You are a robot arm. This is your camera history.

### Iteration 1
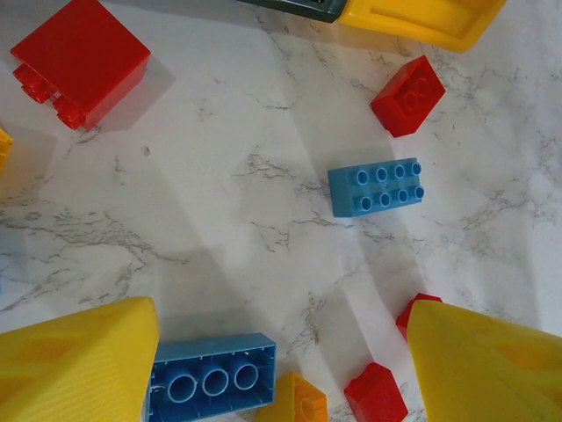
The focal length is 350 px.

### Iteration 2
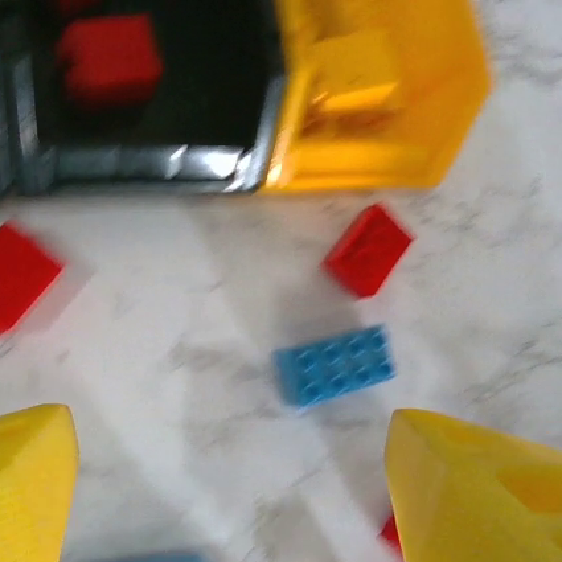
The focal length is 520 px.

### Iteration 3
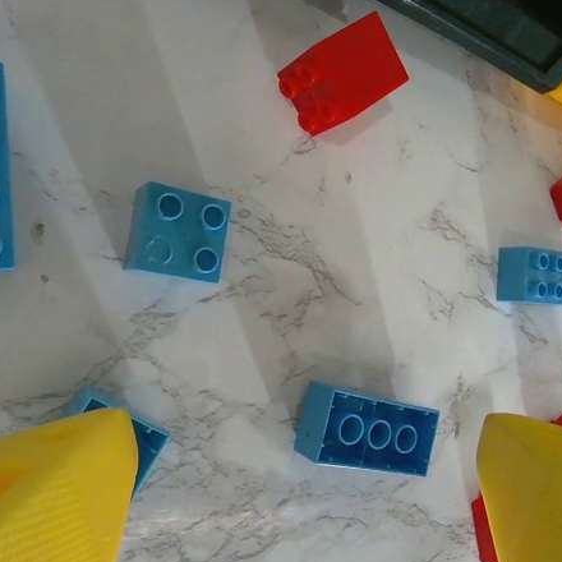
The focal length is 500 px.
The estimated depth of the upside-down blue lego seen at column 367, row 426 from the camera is 219 mm.
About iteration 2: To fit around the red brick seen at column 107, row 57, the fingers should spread 45 mm.
